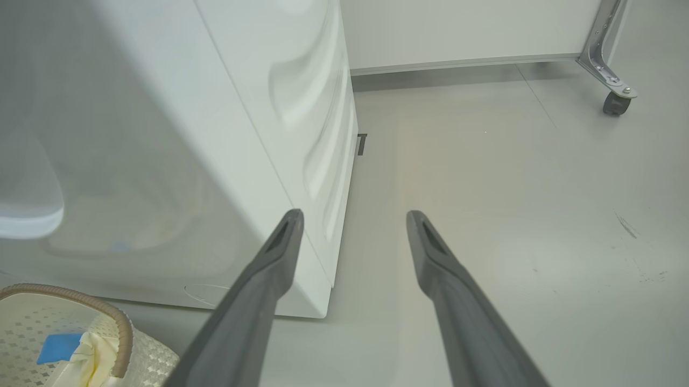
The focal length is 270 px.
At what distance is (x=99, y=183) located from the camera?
0.545 feet

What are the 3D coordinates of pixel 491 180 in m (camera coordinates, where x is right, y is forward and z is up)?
(0.300, 0.517, 0.066)

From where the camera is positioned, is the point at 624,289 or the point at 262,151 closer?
the point at 262,151

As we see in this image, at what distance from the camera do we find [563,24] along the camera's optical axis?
605mm

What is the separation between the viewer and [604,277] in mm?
360

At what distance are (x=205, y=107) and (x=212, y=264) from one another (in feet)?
0.542

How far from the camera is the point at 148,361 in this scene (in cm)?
28.2

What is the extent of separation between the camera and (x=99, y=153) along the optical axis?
0.145 meters

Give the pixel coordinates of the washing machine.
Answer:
(243, 107)

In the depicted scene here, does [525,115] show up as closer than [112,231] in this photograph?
No

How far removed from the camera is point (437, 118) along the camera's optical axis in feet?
2.278

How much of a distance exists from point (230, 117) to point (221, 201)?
0.053m

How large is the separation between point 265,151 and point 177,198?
0.067 m

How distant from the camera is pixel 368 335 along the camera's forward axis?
36.7cm

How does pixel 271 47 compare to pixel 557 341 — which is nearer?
pixel 271 47

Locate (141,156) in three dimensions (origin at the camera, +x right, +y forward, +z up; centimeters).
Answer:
(-11.0, 14.5, 3.2)

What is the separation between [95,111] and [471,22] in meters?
0.797

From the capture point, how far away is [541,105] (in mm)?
653
